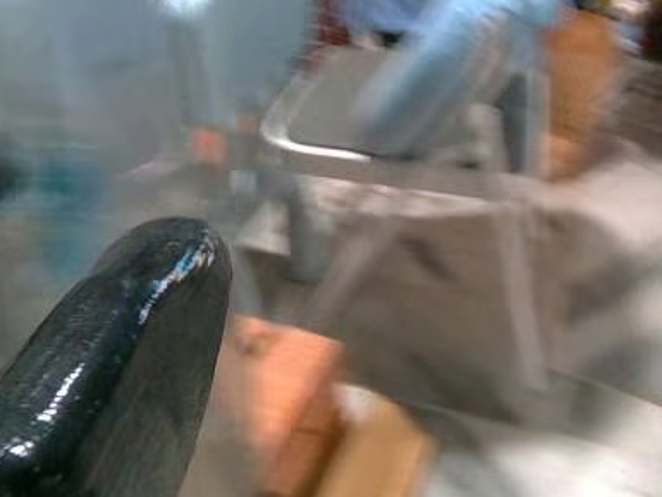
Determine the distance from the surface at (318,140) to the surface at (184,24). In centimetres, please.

24.3 centimetres

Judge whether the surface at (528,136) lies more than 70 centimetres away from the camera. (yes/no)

yes

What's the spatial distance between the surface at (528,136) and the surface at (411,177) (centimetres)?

18.6 centimetres

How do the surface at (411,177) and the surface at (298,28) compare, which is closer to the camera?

the surface at (411,177)

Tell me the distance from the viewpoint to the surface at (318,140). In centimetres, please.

96.6 centimetres

